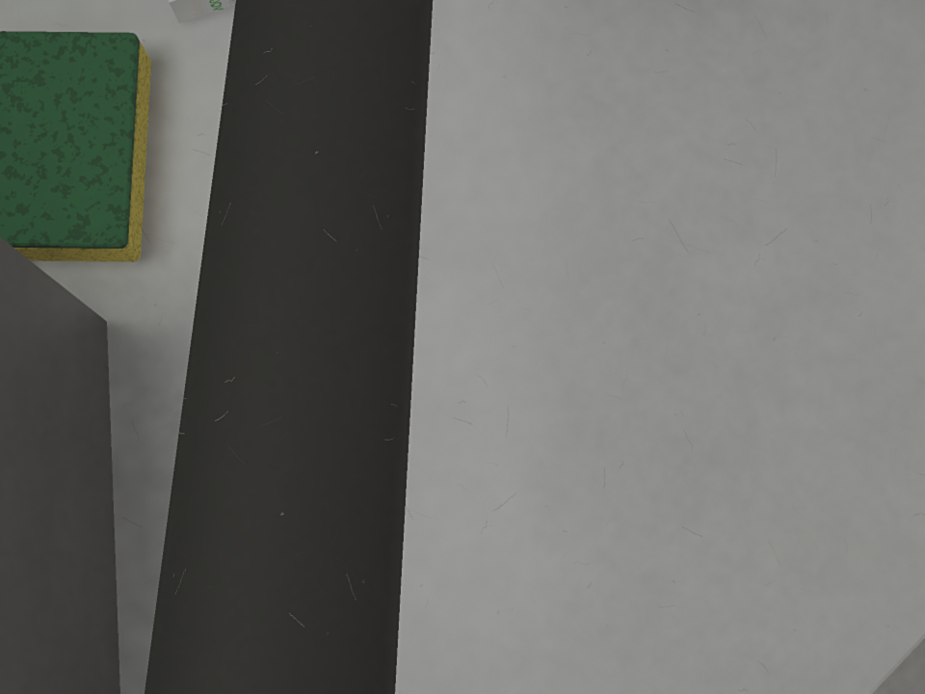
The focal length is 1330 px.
Operator: How far away from the viewer does point [49, 634] sit?
Robot: ~519 millimetres
Operator: How far away from the viewer does point [517, 114] sit?
Robot: ~673 millimetres
Operator: How far away from the viewer does point [117, 132] sit?
Robot: ~636 millimetres
Operator: How far away from the viewer does point [184, 333] sit?
Robot: ~651 millimetres
Operator: How far away from the viewer does point [450, 373] sit?
Robot: ~648 millimetres
Operator: How far away from the viewer does point [173, 651] sit?
Robot: ~223 millimetres
